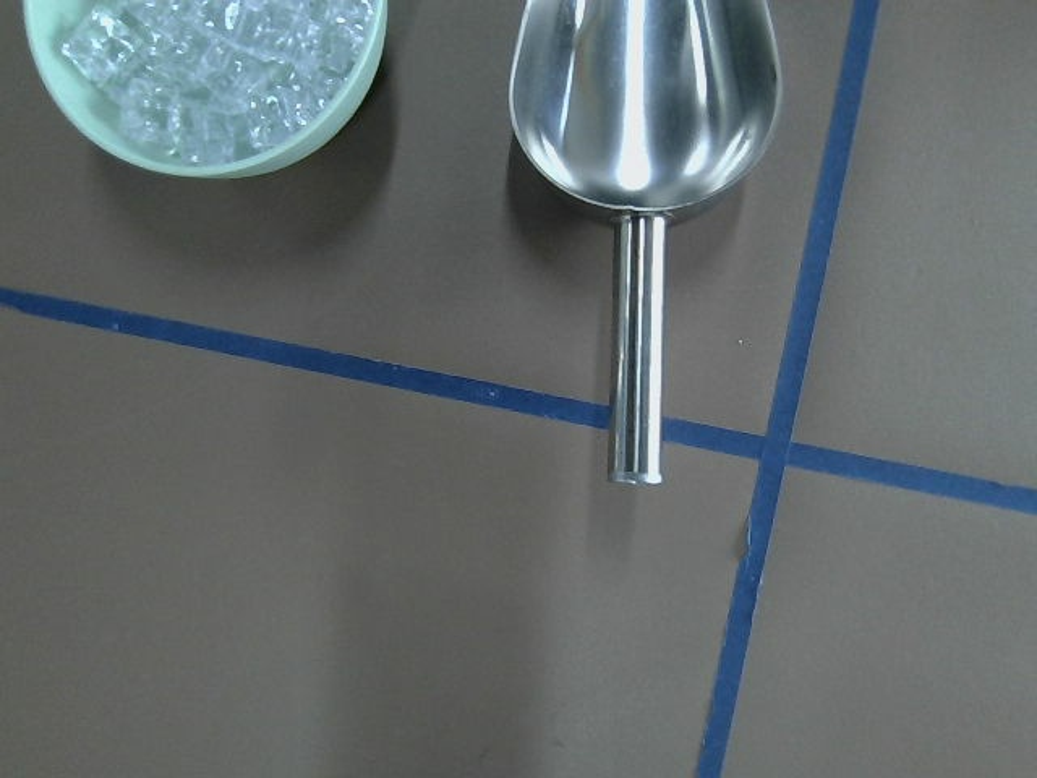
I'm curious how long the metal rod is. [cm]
9.3 cm
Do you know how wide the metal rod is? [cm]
1.6 cm
